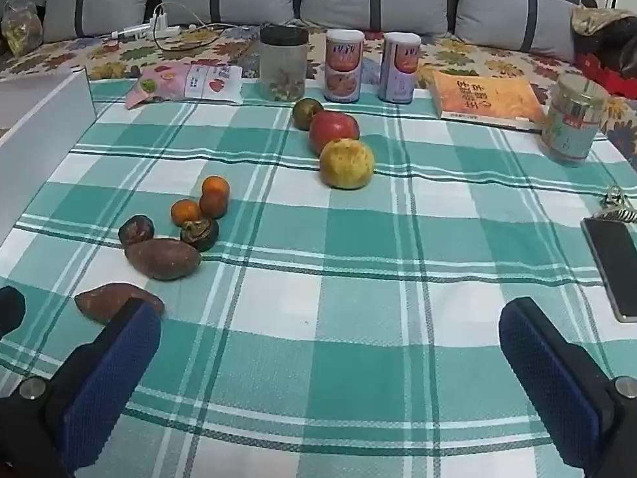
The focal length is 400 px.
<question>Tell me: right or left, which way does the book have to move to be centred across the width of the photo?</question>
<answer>left</answer>
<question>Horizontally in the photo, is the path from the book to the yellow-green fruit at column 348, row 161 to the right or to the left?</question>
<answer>left</answer>
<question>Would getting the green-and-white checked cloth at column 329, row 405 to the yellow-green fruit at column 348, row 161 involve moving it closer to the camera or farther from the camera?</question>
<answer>farther</answer>
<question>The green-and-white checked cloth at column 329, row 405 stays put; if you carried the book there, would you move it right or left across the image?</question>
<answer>left</answer>
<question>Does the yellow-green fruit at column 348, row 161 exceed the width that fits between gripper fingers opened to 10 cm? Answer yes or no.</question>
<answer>no</answer>
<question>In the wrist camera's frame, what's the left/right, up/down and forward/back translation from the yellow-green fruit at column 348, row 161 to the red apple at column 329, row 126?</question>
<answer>2.1 cm left; 4.9 cm up; 5.4 cm forward</answer>
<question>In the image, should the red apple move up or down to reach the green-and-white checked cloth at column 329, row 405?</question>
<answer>down</answer>
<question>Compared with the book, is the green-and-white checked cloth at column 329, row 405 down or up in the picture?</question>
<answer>down</answer>
